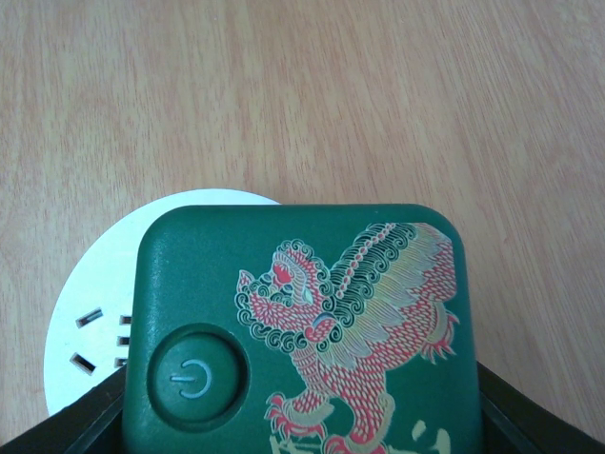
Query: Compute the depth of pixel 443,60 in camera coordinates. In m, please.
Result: about 0.170 metres
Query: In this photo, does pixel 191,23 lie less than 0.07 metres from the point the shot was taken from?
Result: no
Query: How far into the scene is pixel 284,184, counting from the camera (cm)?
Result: about 15.7 centimetres
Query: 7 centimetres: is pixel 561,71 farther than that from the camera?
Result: yes
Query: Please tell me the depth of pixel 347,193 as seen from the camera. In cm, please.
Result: about 15.5 centimetres
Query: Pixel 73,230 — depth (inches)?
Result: about 6.1 inches
